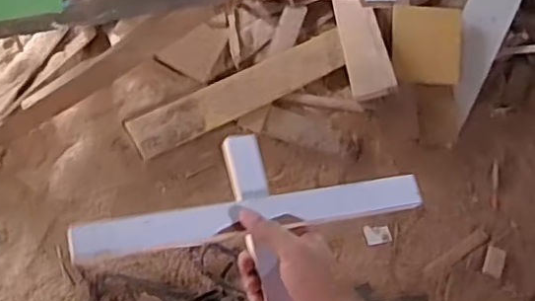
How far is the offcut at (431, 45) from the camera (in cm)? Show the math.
Endpoints: (426, 6), (426, 84)
Real size ≈ 23.6 cm
Size in pixels = 84 − 6 = 78 px
Focal length ≈ 610 px
Depth = focal length × real size ÷ size in pixels = 610 × 23.6 ÷ 78 = 184.6 cm
